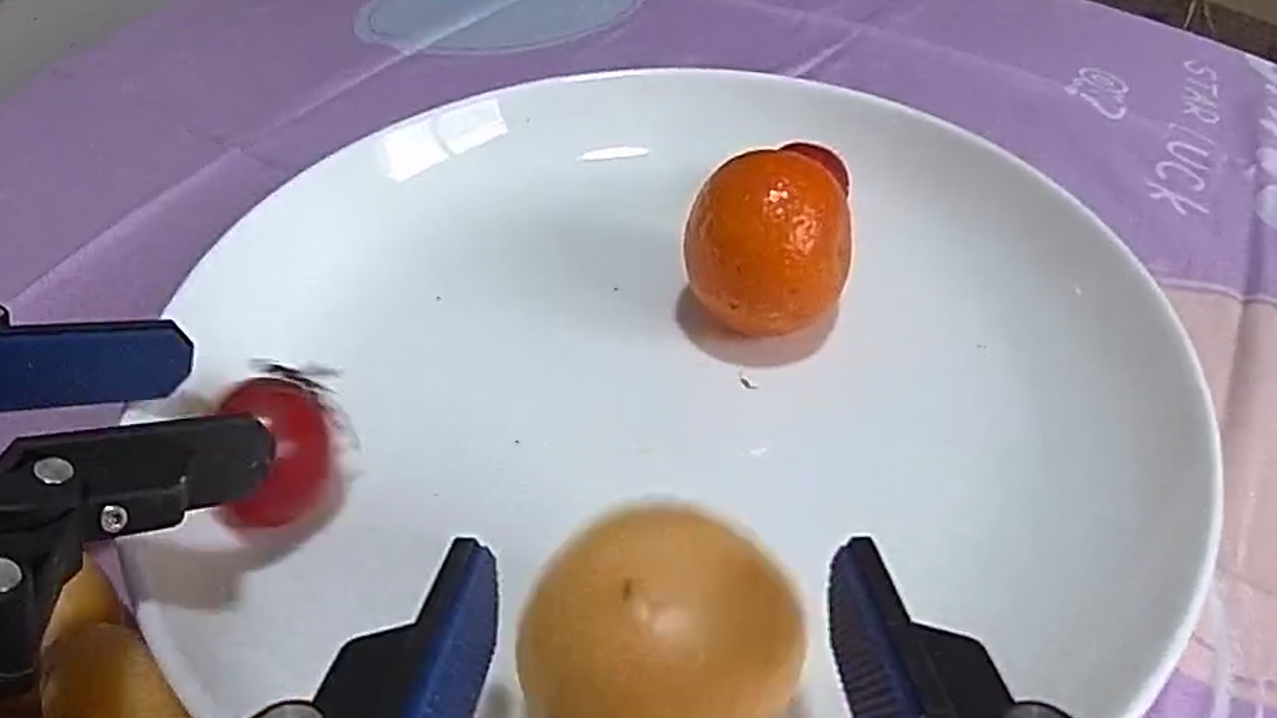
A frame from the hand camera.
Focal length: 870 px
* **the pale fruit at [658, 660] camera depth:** 12 cm
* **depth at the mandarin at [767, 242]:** 21 cm
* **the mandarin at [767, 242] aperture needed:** 4 cm
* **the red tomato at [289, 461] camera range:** 17 cm
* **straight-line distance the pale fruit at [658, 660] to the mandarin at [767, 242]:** 11 cm
